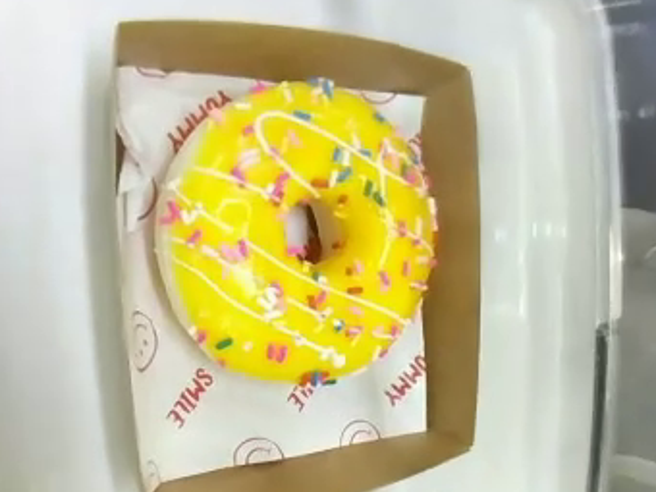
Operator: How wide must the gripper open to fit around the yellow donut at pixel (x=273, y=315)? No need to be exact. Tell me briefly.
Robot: Around 9 cm, I'd say.
